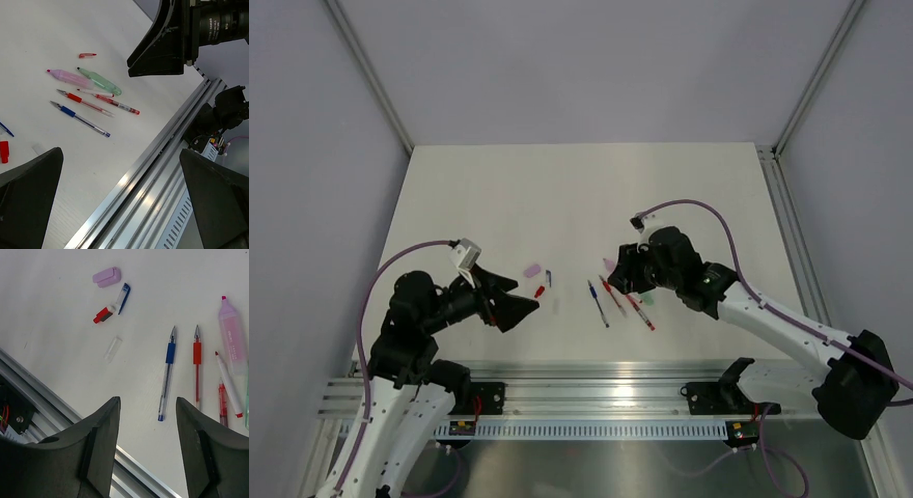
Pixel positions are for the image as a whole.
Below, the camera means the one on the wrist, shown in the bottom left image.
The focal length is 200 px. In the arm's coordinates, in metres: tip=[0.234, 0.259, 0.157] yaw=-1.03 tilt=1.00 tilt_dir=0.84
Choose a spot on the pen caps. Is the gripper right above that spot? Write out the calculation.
Pen caps: at (107, 276)
Going straight down, the gripper lands at: (192, 395)
Gap right in the image ≈ -0.128 m
Gap up in the image ≈ 0.189 m
Image right, in the arm's axes = (cos(yaw), sin(yaw)) = (cos(-1.03), sin(-1.03)) = (0.515, -0.857)
Image up, in the arm's axes = (-sin(yaw), cos(yaw)) = (0.857, 0.515)
Move = gap right * image right + gap up * image up = -0.128 * (0.515, -0.857) + 0.189 * (0.857, 0.515) = (0.096, 0.207) m
Goal = tip + move = (0.234, 0.259) + (0.096, 0.207) = (0.330, 0.466) m
Distance to move = sqrt(0.096^2 + 0.207^2) = 0.228 m
Lined up (within 0.02 m)? 0.228 >= 0.02, so no
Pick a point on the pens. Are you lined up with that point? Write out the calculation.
Pens: at (167, 373)
Going straight down, the gripper lands at: (192, 395)
Gap right in the image ≈ -0.035 m
Gap up in the image ≈ 0.031 m
Image right, in the arm's axes = (cos(yaw), sin(yaw)) = (cos(-1.03), sin(-1.03)) = (0.515, -0.857)
Image up, in the arm's axes = (-sin(yaw), cos(yaw)) = (0.857, 0.515)
Move = gap right * image right + gap up * image up = -0.035 * (0.515, -0.857) + 0.031 * (0.857, 0.515) = (0.009, 0.046) m
Goal = tip + move = (0.234, 0.259) + (0.009, 0.046) = (0.243, 0.305) m
Distance to move = sqrt(0.009^2 + 0.046^2) = 0.047 m
Lined up (within 0.02 m)? 0.047 >= 0.02, so no
